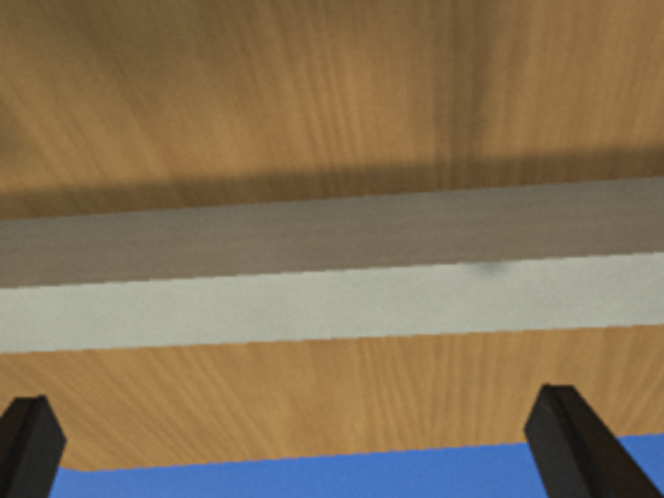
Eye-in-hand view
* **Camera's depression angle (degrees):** 41
